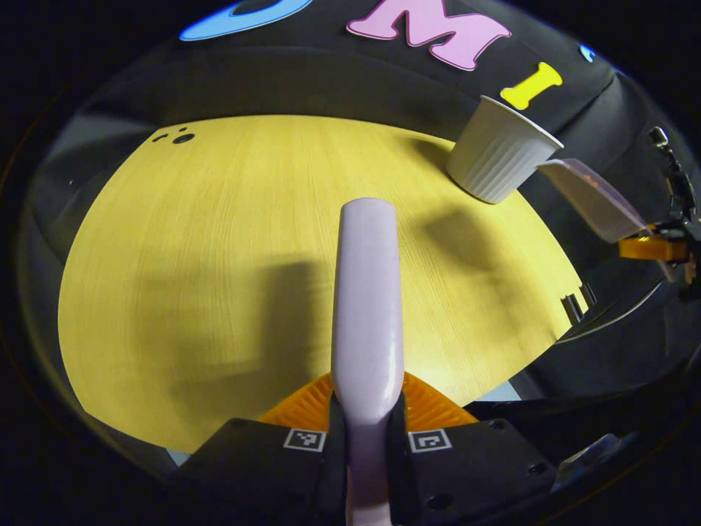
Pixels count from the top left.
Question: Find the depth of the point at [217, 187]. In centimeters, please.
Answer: 28.0 centimeters.

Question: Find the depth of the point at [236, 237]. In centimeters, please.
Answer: 24.3 centimeters.

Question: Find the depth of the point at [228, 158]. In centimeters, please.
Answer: 32.3 centimeters.

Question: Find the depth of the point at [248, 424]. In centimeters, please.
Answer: 6.4 centimeters.

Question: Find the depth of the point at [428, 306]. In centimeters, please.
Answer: 25.6 centimeters.

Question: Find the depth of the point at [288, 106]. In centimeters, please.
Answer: 44.8 centimeters.

